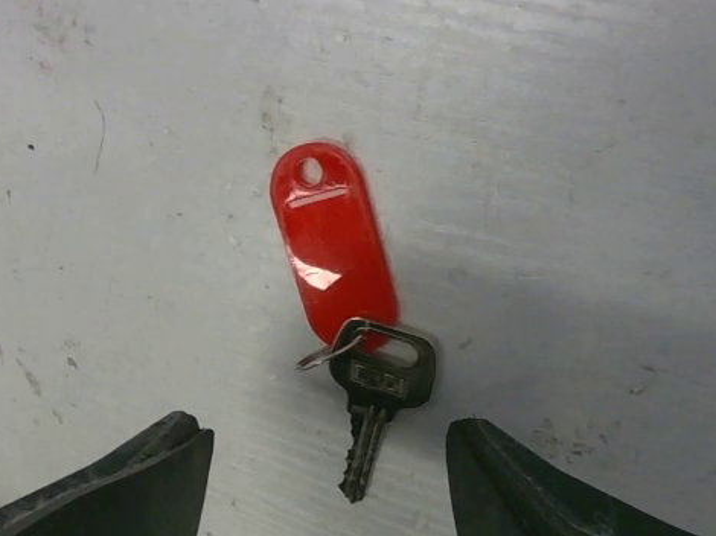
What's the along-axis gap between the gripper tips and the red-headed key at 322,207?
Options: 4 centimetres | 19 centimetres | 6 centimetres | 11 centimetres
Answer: 4 centimetres
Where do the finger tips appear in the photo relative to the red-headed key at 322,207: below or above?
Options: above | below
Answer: below
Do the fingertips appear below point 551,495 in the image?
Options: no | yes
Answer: no
